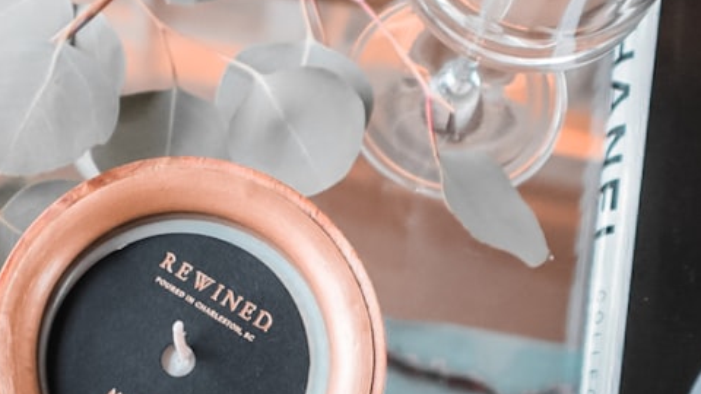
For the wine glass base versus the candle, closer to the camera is the candle.
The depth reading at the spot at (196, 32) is 58.8 centimeters.
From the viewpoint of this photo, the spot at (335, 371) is 46.8 centimeters away.
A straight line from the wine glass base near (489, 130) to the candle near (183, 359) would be 15.3 centimeters long.
